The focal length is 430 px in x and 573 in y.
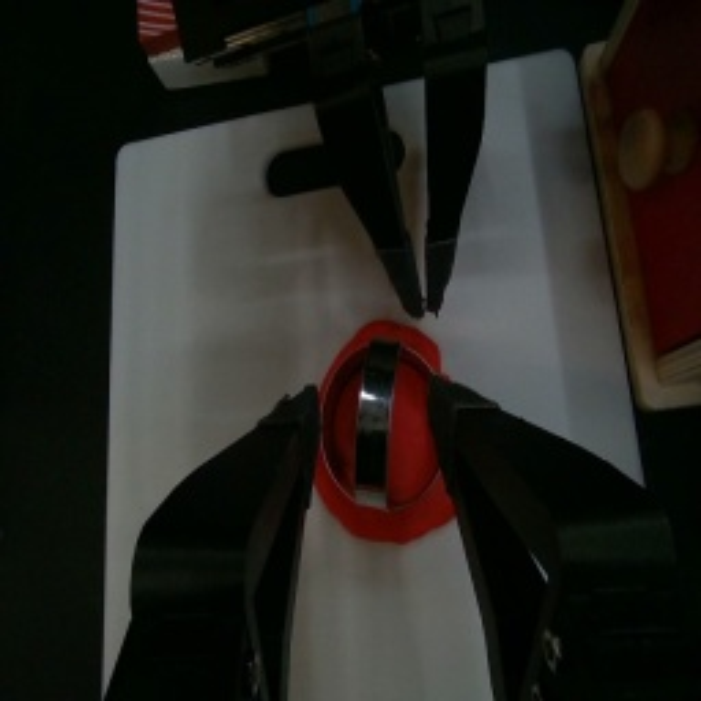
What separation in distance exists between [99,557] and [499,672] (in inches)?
8.83

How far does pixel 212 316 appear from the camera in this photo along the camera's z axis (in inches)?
9.79

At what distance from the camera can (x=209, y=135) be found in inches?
10.49

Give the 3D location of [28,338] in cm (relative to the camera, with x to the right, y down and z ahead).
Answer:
(-20.0, -0.5, 26.4)

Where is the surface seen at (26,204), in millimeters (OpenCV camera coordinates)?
(-213, -72, 279)

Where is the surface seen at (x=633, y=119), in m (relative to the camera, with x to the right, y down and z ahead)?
(0.115, -0.070, 0.171)

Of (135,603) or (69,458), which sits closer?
(135,603)

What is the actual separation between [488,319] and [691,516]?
0.116m

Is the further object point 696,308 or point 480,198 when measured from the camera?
point 480,198

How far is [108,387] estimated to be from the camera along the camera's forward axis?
0.251 meters

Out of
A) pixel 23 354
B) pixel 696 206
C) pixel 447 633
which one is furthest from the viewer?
pixel 23 354

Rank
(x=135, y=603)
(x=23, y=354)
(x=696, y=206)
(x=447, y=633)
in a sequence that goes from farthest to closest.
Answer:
(x=23, y=354) > (x=447, y=633) > (x=696, y=206) > (x=135, y=603)

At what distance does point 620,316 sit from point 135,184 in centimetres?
28.6

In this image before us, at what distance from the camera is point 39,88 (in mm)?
291

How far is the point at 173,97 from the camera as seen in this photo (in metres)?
0.274

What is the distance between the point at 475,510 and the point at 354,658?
131 millimetres

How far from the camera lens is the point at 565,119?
23.6 centimetres

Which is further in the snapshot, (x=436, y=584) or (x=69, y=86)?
(x=69, y=86)

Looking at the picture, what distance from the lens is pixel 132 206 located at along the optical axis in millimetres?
267

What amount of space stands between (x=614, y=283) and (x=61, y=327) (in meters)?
0.318

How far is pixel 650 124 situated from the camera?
0.164m

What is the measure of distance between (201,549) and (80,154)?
11.17 inches

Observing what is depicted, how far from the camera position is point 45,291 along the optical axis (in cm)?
26.7
